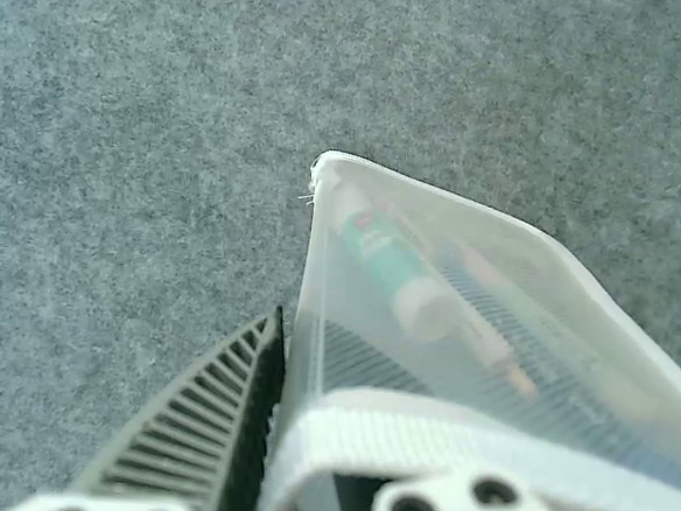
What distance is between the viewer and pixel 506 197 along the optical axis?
266 millimetres

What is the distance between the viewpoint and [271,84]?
258 mm

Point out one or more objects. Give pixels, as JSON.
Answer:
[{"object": "green-labelled stick", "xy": [398, 264]}, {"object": "see-through mesh pouch", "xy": [497, 323]}]

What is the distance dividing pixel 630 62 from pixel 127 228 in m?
0.268

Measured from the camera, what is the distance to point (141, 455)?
0.085 metres

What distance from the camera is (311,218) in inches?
10.11

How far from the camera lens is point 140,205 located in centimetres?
24.9

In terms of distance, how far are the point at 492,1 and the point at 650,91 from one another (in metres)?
0.095

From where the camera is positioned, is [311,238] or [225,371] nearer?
[225,371]

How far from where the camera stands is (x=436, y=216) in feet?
0.820

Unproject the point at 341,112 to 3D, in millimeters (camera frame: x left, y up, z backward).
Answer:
(0, 70, -261)

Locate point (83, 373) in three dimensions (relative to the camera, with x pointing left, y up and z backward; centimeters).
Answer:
(11.8, -5.4, -24.3)

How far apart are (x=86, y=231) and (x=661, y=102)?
11.66 inches

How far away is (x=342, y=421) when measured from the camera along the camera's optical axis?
0.086 meters

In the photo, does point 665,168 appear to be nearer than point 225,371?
No

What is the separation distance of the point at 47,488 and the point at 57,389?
45 millimetres

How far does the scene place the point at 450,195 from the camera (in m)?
0.264

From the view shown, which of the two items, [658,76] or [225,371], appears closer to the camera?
[225,371]
